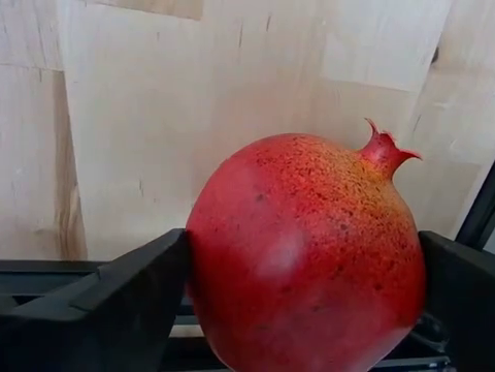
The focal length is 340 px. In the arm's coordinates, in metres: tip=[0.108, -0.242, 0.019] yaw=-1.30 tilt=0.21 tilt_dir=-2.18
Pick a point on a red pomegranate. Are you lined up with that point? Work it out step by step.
Red pomegranate: pixel (307, 257)
Spot straight below the gripper: (309, 247)
Offset right in the image ~ -0.006 m
Offset up in the image ~ 0.018 m, ignoring height (the point only appears below the landing spot because of the viewpoint)
Image right, in the arm's axes = (cos(yaw), sin(yaw)) = (cos(-1.30), sin(-1.30)) = (0.267, -0.964)
Image up, in the arm's axes = (-sin(yaw), cos(yaw)) = (0.964, 0.267)
Move = offset right * image right + offset up * image up = -0.006 * (0.267, -0.964) + 0.018 * (0.964, 0.267) = (0.016, 0.011) m
Target = tip + move = (0.108, -0.242) + (0.016, 0.011) = (0.124, -0.231) m
Distance to move = sqrt(0.016**2 + 0.011**2) = 0.019 m
Lined up (within 0.02 m)? 0.019 < 0.02, so yes
